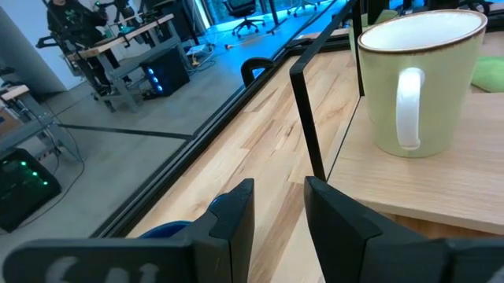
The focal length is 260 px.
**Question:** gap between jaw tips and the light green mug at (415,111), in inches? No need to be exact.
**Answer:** approximately 6 inches

